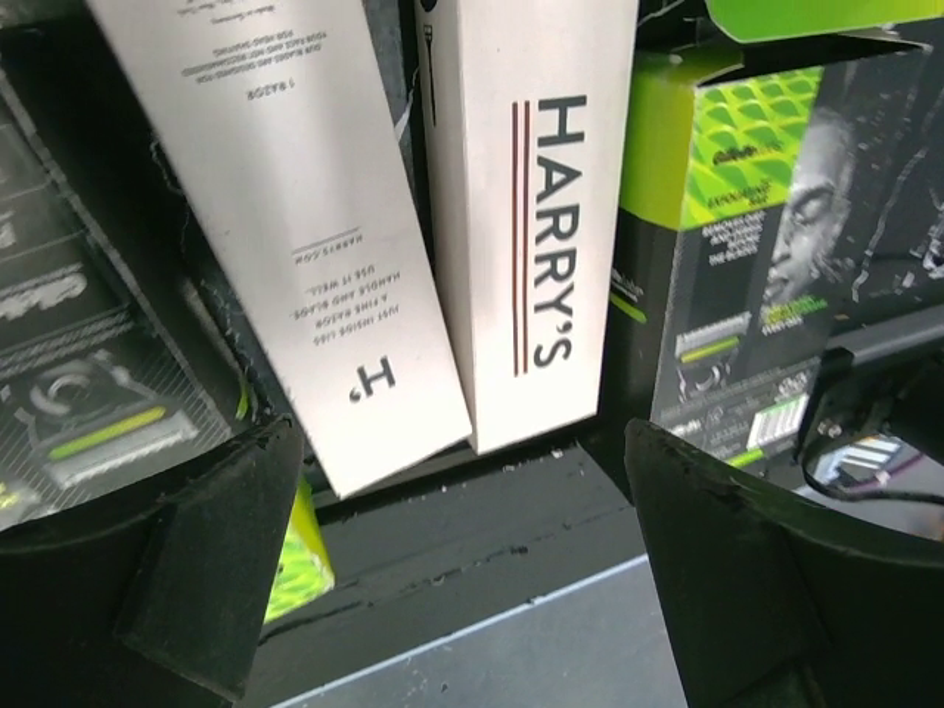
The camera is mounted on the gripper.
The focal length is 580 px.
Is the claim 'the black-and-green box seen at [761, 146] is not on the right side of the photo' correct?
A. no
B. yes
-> A.
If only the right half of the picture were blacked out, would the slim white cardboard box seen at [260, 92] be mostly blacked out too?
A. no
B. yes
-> A.
